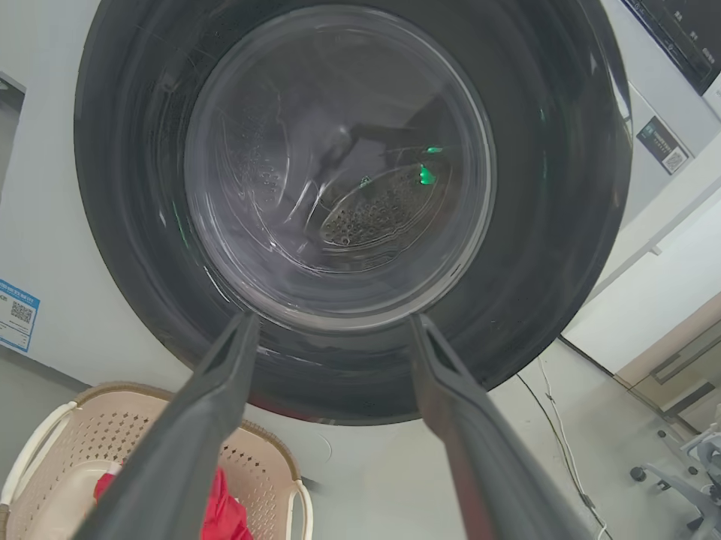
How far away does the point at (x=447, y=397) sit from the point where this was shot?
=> 0.074 m
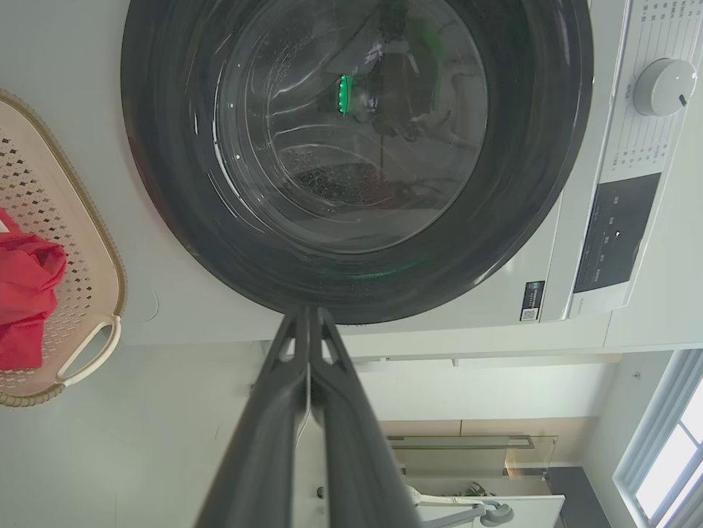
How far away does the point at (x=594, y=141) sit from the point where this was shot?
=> 0.402 m
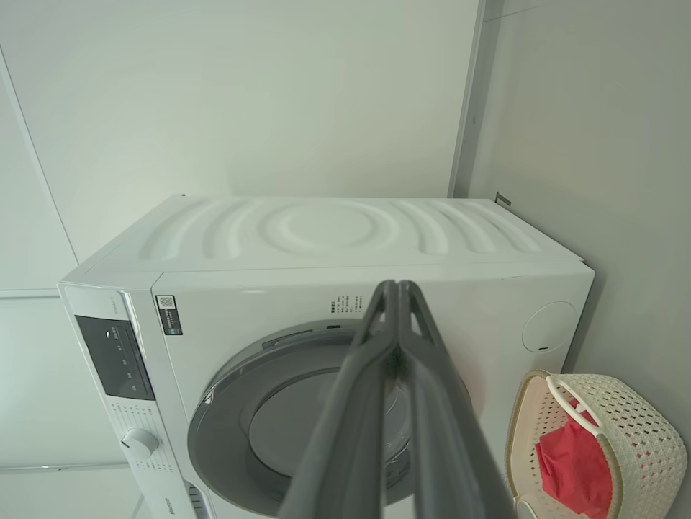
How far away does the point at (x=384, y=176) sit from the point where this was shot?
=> 0.992 m
